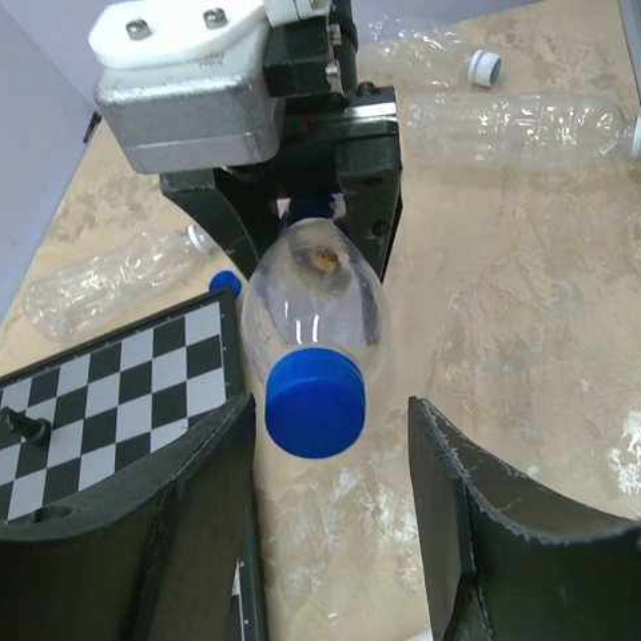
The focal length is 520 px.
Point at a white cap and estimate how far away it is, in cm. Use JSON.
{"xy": [485, 66], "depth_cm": 51.6}
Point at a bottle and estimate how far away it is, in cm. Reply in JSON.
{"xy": [532, 132], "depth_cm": 43.7}
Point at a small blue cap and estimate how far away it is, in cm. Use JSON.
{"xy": [226, 279], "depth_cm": 50.1}
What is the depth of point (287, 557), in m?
0.37
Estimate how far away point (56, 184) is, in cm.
73.7
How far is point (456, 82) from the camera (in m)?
0.55
